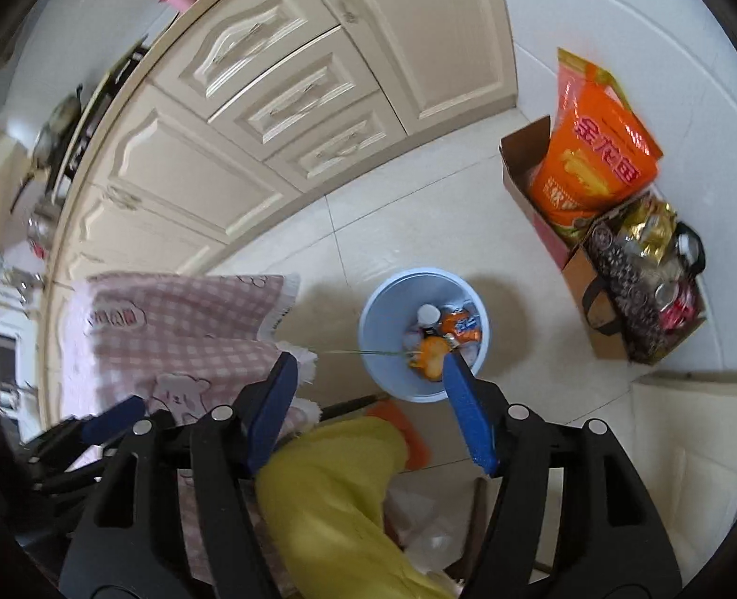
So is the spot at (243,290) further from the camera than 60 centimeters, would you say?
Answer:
No
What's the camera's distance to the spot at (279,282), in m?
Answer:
Roughly 0.46 meters
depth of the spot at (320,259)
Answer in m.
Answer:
Roughly 0.96 meters
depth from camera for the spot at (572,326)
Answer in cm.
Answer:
Roughly 60 centimeters
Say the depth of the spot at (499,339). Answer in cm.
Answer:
Roughly 68 centimeters
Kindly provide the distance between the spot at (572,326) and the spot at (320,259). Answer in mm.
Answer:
Roughly 795 millimeters
